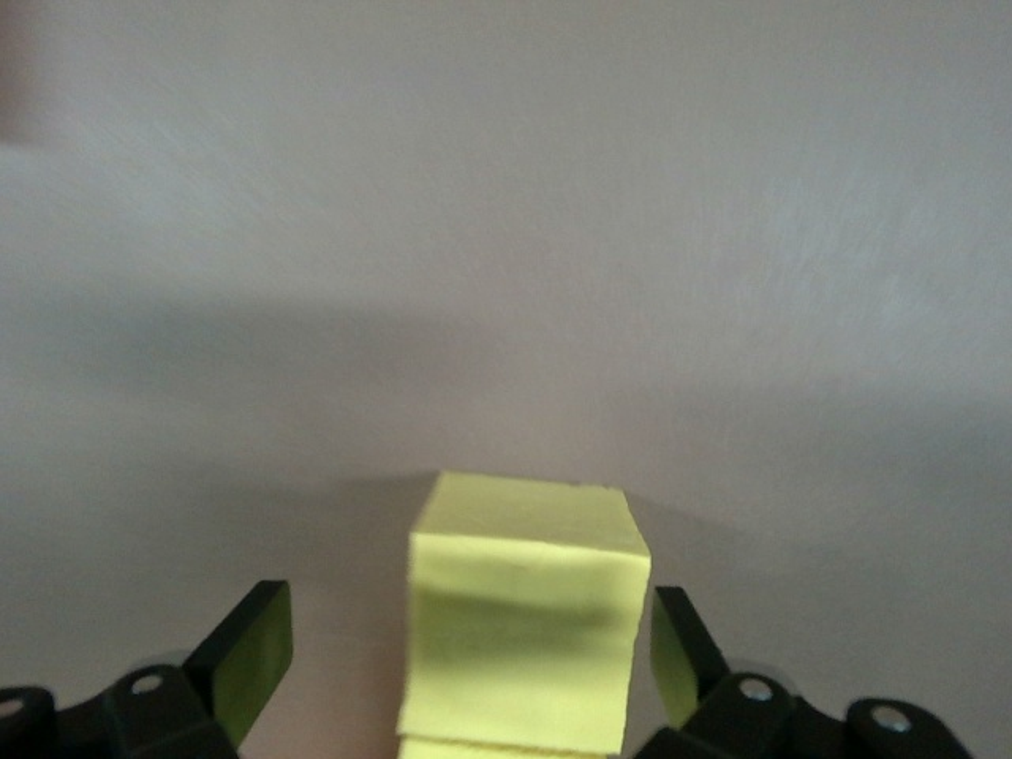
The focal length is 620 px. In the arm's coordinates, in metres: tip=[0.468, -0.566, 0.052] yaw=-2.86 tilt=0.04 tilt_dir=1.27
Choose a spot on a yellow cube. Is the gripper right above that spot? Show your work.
Yellow cube: at (525, 611)
Spot straight below the gripper: (472, 618)
Error right in the image ≈ 0.014 m
Error up in the image ≈ 0.003 m
Image right, in the arm's axes = (cos(yaw), sin(yaw)) = (cos(-2.86), sin(-2.86)) = (-0.961, -0.278)
Image up, in the arm's axes = (-sin(yaw), cos(yaw)) = (0.278, -0.961)
Move = error right * image right + error up * image up = 0.014 * (-0.961, -0.278) + 0.003 * (0.278, -0.961) = (-0.013, -0.007) m
New position = tip + move = (0.468, -0.566) + (-0.013, -0.007) = (0.455, -0.573) m
Distance to move = sqrt((-0.013)^2 + (-0.007)^2) = 0.015 m
Lined up (within 0.02 m)? 0.015 < 0.02, so yes
